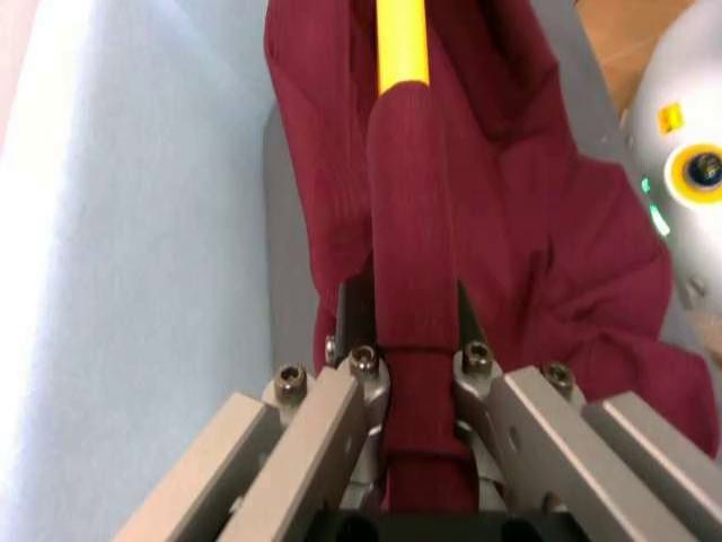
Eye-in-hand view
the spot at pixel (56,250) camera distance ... 399 mm
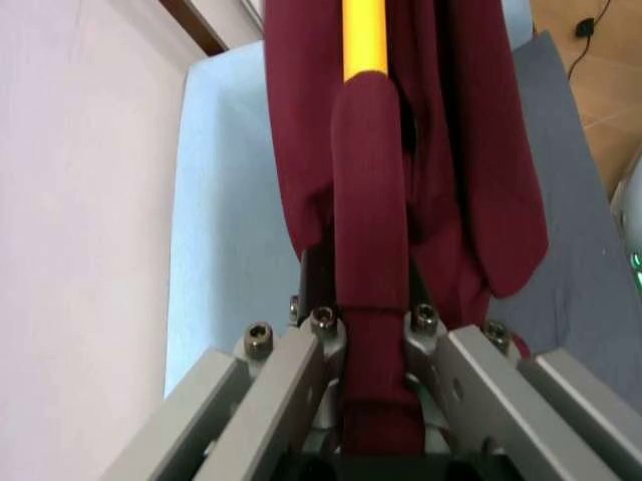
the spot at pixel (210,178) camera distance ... 637 mm
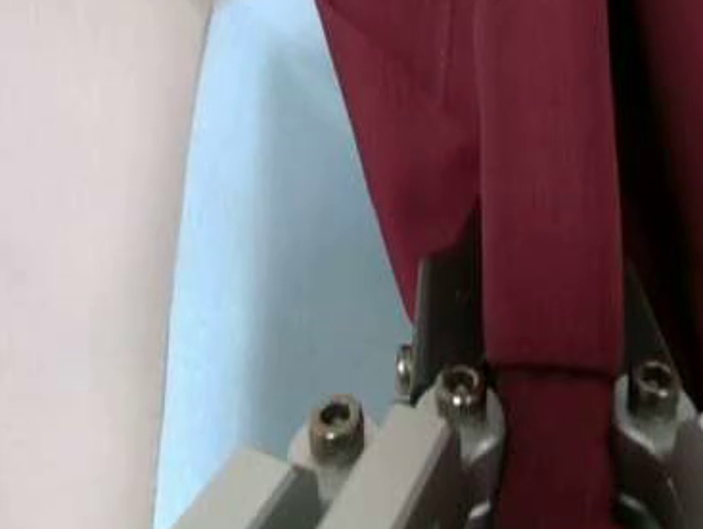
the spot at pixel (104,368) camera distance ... 615 mm
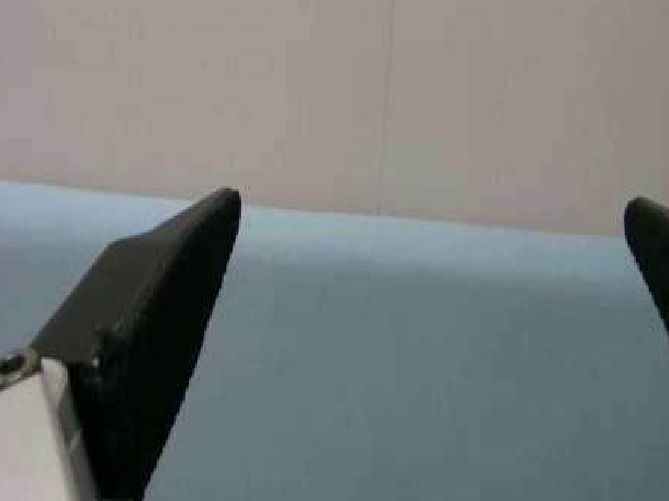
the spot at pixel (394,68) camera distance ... 627 mm
